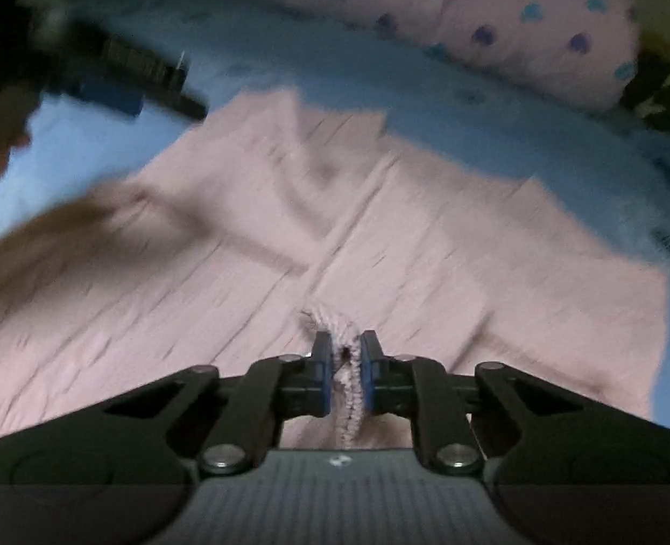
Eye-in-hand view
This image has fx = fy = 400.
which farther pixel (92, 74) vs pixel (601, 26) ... pixel (601, 26)
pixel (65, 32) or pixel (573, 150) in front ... pixel (65, 32)
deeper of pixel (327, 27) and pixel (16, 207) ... pixel (327, 27)
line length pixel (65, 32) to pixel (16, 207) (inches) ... 7
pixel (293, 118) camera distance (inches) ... 13
